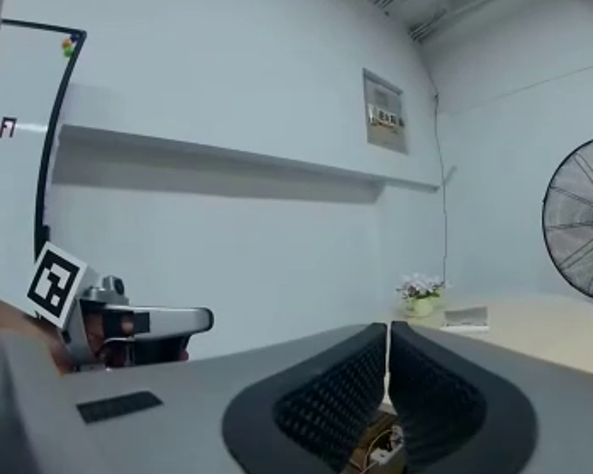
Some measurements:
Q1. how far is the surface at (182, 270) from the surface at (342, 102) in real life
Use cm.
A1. about 118 centimeters

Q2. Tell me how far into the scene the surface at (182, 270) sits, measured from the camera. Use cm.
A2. about 108 centimeters

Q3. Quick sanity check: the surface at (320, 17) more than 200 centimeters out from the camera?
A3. no

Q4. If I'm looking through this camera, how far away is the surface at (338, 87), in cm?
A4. about 137 centimeters

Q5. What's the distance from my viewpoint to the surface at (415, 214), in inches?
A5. about 69 inches

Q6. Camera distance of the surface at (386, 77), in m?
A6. about 1.62 meters

